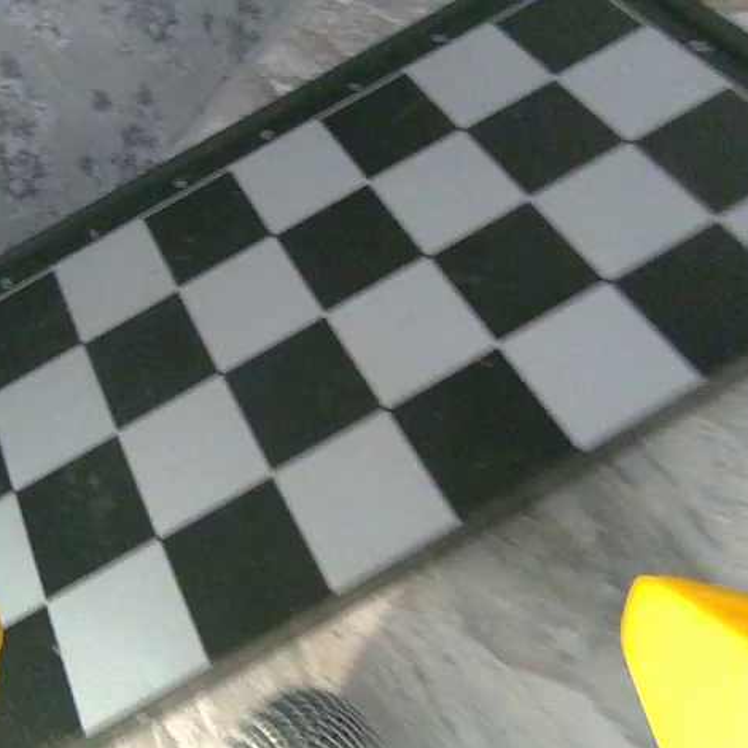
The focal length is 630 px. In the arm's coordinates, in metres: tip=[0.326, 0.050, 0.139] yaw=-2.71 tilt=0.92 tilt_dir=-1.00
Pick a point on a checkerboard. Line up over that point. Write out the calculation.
Checkerboard: pixel (306, 350)
Going straight down, the gripper lands at: (376, 659)
Error right in the image ≈ -0.015 m
Error up in the image ≈ 0.092 m
Image right, in the arm's axes = (cos(yaw), sin(yaw)) = (cos(-2.71), sin(-2.71)) = (-0.908, -0.418)
Image up, in the arm's axes = (-sin(yaw), cos(yaw)) = (0.418, -0.908)
Move = error right · image right + error up · image up = -0.015 · (-0.908, -0.418) + 0.092 · (0.418, -0.908) = (0.052, -0.077) m
Goal = tip + move = (0.326, 0.050) + (0.052, -0.077) = (0.378, -0.027) m
Length of the move = √(0.052² + (-0.077)²) = 0.093 m
Lined up to begin with (within 0.02 m)? 0.093 ≥ 0.02, so no
